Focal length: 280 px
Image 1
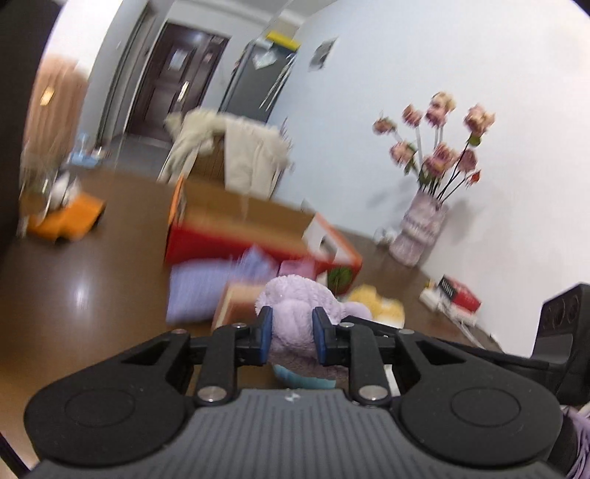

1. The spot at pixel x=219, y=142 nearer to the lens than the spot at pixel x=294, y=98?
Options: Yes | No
Yes
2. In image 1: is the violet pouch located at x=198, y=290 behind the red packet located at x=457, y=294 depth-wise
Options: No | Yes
No
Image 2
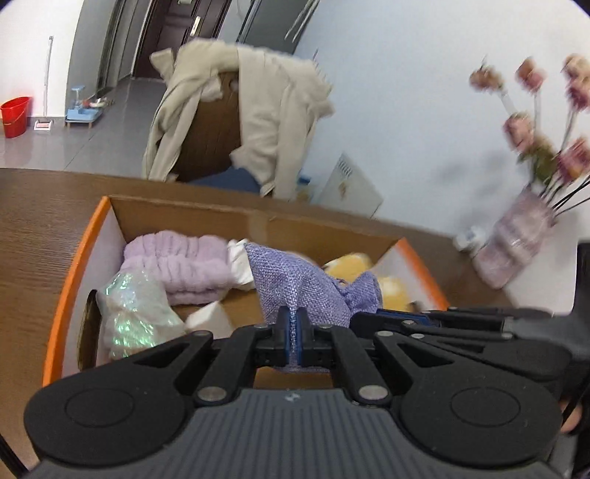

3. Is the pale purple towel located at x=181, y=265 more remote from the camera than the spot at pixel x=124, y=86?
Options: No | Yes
No
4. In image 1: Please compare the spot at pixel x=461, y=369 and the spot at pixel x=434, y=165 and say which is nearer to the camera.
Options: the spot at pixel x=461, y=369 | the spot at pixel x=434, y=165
the spot at pixel x=461, y=369
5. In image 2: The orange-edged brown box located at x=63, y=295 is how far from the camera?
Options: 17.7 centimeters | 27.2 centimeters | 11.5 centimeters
11.5 centimeters
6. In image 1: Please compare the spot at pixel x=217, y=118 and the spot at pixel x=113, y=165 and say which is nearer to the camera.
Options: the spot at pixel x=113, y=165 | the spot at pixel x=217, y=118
the spot at pixel x=217, y=118
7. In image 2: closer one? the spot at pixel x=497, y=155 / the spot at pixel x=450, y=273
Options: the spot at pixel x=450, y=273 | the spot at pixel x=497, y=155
the spot at pixel x=450, y=273
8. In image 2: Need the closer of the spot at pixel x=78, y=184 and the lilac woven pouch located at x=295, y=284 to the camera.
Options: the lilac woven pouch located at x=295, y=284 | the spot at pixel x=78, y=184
the lilac woven pouch located at x=295, y=284
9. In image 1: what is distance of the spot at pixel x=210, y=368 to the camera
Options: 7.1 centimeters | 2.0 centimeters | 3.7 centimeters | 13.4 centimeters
7.1 centimeters
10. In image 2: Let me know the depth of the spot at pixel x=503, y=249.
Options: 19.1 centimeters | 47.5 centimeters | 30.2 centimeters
47.5 centimeters
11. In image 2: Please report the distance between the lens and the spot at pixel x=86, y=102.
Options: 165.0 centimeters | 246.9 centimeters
165.0 centimeters
